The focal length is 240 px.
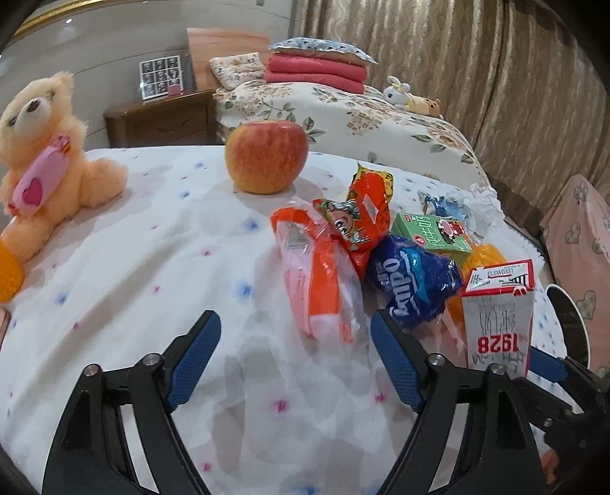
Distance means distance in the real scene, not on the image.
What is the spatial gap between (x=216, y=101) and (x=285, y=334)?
131.8 cm

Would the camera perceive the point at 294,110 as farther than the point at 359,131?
Yes

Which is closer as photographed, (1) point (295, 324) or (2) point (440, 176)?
(1) point (295, 324)

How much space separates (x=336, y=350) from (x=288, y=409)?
0.05 metres

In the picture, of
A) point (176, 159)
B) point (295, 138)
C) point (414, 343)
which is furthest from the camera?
point (176, 159)

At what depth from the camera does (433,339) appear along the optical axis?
0.471ft

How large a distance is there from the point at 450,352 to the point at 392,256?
91 millimetres

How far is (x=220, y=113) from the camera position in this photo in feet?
3.57

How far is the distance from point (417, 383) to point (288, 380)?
78 mm

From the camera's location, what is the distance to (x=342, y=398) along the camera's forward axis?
0.372ft

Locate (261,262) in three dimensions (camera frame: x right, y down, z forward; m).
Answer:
(-0.025, 0.009, 0.182)

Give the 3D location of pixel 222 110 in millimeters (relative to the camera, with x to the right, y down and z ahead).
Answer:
(-384, -758, 1070)

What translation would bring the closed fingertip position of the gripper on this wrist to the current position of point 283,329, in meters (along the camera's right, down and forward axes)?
(-0.006, 0.015, 0.012)

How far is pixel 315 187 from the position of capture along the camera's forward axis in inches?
10.79

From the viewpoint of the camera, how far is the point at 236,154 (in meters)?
0.21

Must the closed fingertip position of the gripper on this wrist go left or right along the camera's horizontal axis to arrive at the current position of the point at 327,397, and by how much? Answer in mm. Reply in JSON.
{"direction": "right", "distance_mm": 19}

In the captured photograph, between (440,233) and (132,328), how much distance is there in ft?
0.87

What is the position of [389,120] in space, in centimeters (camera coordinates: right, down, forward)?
(39.0, -53.2, 79.8)

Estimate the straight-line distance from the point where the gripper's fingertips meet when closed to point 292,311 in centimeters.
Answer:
1.8

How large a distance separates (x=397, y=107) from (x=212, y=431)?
1352 mm

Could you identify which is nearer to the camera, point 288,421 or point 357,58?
point 288,421

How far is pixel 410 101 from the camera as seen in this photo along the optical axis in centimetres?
99.8

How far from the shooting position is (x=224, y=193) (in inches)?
9.72

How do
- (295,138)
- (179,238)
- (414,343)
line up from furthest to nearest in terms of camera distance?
(295,138)
(179,238)
(414,343)

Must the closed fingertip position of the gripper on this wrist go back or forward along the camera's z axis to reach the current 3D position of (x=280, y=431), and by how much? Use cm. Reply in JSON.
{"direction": "back", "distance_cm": 3.4}

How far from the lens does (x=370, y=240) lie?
5.74 inches

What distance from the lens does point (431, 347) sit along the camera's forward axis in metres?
0.14
